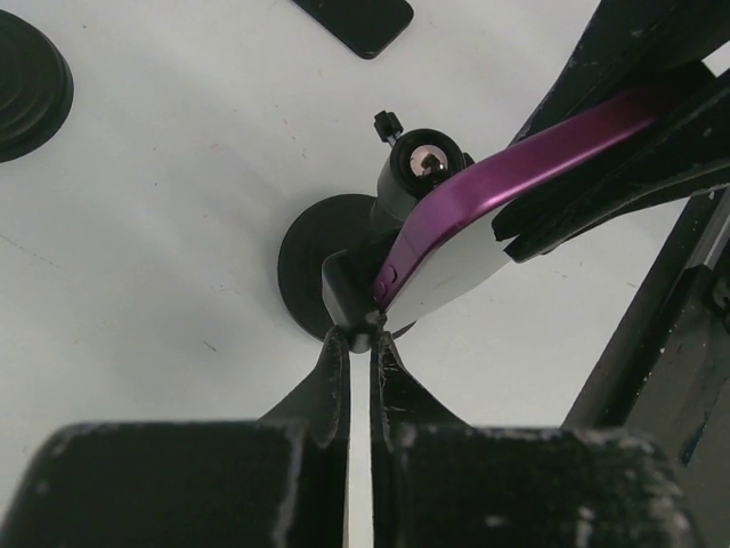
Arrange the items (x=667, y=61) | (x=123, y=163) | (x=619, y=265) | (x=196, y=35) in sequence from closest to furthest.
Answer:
(x=667, y=61) < (x=123, y=163) < (x=196, y=35) < (x=619, y=265)

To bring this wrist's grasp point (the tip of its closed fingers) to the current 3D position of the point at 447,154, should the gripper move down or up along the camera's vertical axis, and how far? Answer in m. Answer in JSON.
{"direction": "up", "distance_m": 0.062}

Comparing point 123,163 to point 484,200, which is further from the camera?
point 123,163

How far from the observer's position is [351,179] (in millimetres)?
351

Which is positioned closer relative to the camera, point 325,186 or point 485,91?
point 325,186

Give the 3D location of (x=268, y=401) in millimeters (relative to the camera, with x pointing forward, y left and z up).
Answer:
(301, 68, -84)

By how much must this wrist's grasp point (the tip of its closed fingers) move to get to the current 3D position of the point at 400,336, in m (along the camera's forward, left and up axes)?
(0.183, -0.026, -0.026)

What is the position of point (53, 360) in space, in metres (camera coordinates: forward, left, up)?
(0.278, 0.199, -0.052)

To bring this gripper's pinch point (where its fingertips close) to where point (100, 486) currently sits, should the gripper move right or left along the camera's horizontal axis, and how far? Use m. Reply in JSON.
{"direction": "left", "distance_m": 0.018}

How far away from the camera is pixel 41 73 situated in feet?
0.99

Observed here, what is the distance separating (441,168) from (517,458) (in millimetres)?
137

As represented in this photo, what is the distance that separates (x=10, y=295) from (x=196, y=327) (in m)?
0.12

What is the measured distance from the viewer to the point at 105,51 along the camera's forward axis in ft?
1.08

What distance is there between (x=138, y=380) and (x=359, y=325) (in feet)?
0.73

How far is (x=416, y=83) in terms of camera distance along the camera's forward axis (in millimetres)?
384

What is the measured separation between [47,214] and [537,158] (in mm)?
327

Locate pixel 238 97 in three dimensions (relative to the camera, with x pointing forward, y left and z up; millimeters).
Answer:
(345, 101, 140)

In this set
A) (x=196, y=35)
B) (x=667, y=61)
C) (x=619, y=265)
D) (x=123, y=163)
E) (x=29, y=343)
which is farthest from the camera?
(x=619, y=265)

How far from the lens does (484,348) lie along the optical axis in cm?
34.5

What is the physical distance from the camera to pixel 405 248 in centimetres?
9.8

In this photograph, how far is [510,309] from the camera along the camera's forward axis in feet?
1.17

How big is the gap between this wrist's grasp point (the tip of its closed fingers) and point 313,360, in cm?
17.3

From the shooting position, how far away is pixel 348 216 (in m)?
0.33

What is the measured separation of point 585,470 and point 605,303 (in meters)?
0.39

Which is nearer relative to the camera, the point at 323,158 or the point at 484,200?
the point at 484,200

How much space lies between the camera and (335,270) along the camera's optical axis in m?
0.13

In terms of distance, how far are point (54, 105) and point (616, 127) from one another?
1.164ft
